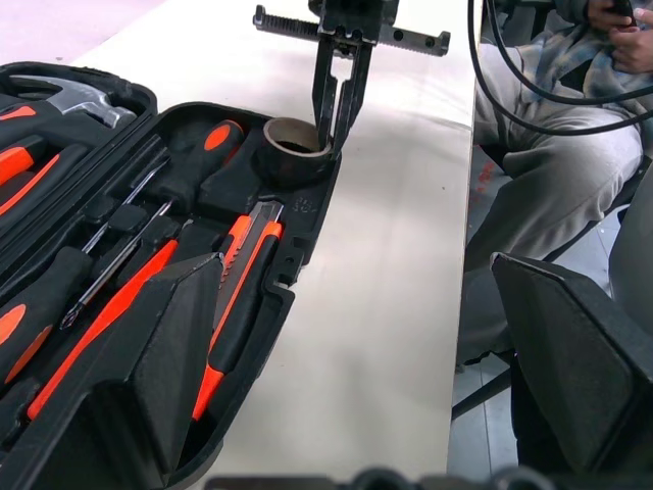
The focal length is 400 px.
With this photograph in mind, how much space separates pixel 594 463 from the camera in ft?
0.222

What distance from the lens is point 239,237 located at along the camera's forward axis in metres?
0.231

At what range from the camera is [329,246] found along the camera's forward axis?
258mm

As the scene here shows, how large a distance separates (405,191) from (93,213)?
205 mm

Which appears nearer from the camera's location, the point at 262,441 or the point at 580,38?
the point at 262,441

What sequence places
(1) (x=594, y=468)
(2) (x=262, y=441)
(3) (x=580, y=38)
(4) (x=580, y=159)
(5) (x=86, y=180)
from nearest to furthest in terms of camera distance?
(1) (x=594, y=468)
(2) (x=262, y=441)
(5) (x=86, y=180)
(4) (x=580, y=159)
(3) (x=580, y=38)

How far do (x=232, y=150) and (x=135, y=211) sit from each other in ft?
0.269

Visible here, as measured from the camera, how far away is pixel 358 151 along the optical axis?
0.324 meters

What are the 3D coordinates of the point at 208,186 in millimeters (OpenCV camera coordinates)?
(-74, -39, 254)

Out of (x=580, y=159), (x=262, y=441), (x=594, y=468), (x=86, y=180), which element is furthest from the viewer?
(x=580, y=159)

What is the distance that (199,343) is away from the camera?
3.44 inches

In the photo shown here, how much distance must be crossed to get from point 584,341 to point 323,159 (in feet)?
0.710

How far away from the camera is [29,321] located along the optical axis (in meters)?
0.182

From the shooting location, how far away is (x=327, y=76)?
26.7 centimetres

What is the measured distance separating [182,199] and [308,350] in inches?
4.66

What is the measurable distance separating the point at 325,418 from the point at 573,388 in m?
0.137

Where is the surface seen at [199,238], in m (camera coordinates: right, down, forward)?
(-0.072, -0.006, 0.228)

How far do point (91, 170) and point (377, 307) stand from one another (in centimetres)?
18.9

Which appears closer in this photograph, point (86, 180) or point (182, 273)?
point (182, 273)

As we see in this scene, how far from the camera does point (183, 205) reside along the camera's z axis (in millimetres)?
243

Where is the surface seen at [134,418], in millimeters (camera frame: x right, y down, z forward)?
(-29, 26, 61)

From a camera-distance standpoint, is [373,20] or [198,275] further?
[373,20]

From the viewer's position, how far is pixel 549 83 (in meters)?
0.976
